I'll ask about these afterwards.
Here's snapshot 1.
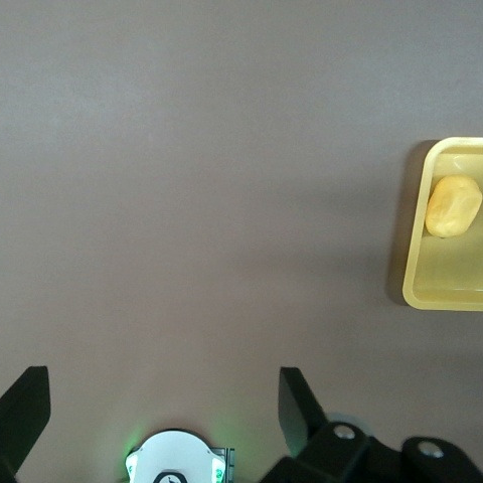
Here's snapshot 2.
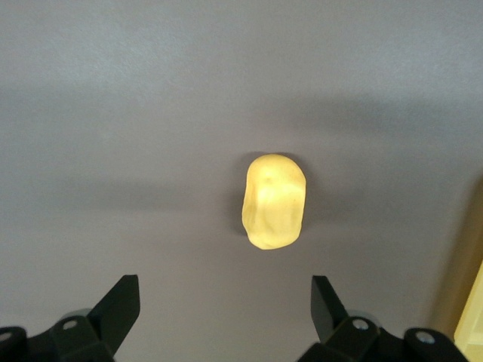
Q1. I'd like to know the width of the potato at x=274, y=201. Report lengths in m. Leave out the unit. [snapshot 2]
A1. 0.054

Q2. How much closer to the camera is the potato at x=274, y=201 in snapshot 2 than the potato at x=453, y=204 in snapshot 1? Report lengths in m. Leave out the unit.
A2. 0.282

